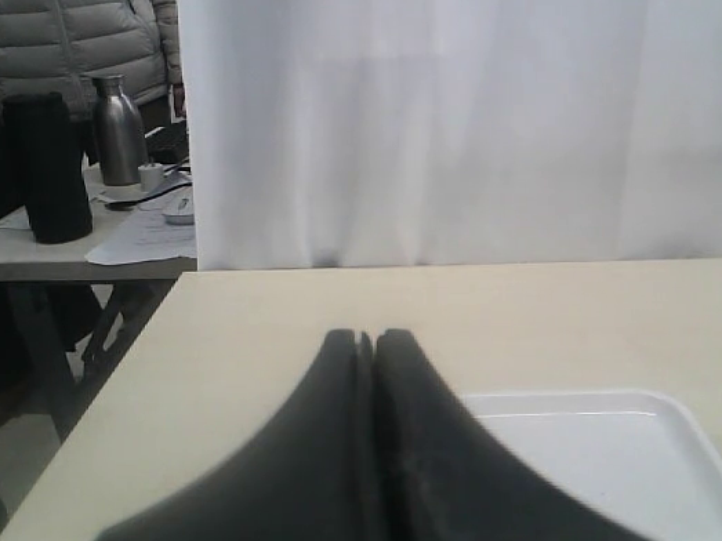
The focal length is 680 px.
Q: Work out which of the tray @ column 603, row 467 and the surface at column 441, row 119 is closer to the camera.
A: the tray @ column 603, row 467
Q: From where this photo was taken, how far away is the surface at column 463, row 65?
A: 59.9 centimetres
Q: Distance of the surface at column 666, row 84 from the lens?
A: 60.3 centimetres
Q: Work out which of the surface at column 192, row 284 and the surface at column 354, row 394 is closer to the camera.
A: the surface at column 354, row 394
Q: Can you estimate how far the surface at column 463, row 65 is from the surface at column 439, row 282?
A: 20.6 centimetres
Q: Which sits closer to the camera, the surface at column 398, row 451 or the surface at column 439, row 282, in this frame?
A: the surface at column 398, row 451
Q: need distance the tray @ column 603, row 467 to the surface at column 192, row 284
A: 43.0 centimetres
